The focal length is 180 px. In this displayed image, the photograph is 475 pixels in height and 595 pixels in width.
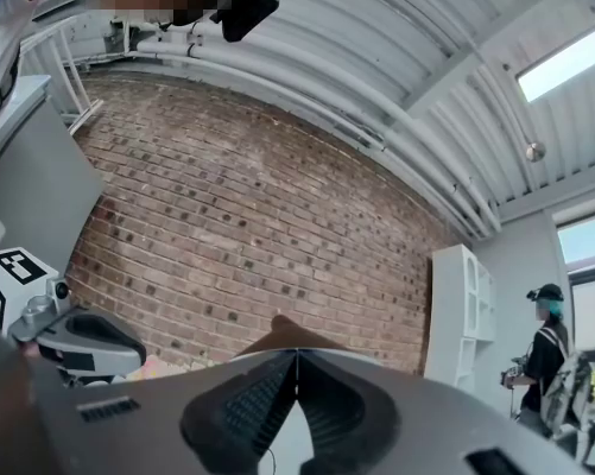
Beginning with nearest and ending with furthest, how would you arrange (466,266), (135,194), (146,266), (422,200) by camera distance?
(146,266) → (135,194) → (466,266) → (422,200)

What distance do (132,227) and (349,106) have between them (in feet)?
4.730

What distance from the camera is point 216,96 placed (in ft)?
3.453

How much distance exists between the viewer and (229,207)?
2.759ft

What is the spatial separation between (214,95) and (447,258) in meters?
2.111

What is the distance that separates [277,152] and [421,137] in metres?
1.067

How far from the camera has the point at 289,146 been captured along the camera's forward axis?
43.67 inches

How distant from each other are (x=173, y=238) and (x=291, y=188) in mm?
656

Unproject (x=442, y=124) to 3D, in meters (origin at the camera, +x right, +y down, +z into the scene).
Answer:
(1.303, -1.066, 1.238)

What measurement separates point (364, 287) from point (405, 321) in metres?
0.464

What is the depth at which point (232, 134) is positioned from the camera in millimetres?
982

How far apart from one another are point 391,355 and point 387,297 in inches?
15.40

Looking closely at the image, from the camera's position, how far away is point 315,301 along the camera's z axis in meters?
0.862

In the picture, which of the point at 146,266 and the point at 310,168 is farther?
the point at 310,168

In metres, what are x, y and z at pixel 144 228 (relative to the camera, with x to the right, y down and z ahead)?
(-0.681, -0.053, 0.662)

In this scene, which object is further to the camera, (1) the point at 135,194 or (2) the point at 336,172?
(2) the point at 336,172

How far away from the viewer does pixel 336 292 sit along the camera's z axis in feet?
3.020

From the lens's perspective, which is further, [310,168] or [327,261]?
[310,168]

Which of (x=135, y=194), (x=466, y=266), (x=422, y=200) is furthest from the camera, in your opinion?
(x=422, y=200)

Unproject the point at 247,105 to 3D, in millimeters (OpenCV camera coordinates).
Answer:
(-352, -948, 1117)

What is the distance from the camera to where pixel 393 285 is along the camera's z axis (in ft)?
3.625

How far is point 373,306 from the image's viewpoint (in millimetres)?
990

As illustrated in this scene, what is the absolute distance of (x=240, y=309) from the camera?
719 mm
